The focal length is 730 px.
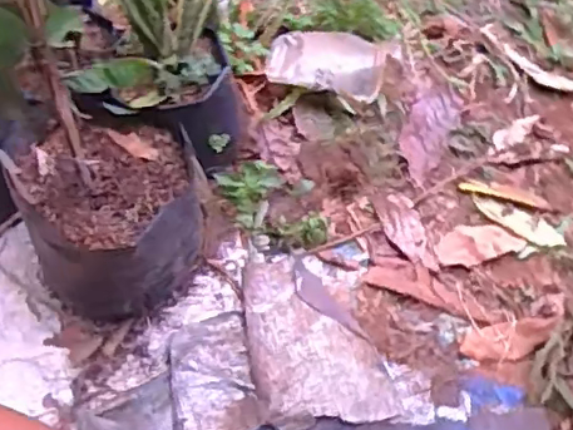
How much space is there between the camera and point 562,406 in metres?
0.821

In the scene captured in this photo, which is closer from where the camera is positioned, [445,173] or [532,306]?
[532,306]

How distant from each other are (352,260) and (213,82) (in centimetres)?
27.6

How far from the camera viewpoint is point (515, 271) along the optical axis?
91.1 centimetres

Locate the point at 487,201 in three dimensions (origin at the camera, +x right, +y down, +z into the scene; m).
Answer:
(0.264, -0.018, 0.972)

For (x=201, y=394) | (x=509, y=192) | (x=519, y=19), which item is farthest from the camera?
(x=519, y=19)

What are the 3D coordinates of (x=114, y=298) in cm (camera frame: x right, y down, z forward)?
(-19.2, 9.4, 81.4)

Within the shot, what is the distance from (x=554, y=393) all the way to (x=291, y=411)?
297 millimetres

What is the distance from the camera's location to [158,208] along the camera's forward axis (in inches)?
28.41

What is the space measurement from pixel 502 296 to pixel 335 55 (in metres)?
0.381

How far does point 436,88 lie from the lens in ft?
3.364

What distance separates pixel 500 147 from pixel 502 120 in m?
0.049

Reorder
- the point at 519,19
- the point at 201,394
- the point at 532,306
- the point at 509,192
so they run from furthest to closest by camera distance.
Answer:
the point at 519,19, the point at 509,192, the point at 532,306, the point at 201,394

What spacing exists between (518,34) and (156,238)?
67.6 cm

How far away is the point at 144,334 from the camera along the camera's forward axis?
2.790 feet

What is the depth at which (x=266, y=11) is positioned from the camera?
41.23 inches

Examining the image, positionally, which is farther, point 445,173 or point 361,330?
point 445,173

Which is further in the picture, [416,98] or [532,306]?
[416,98]

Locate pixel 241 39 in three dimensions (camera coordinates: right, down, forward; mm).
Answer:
(-62, -242, 1006)

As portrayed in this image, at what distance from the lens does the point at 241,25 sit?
1.035 m

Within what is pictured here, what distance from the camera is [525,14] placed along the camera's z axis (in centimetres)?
111.2

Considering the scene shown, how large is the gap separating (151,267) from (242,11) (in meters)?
0.453

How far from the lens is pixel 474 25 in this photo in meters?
1.091
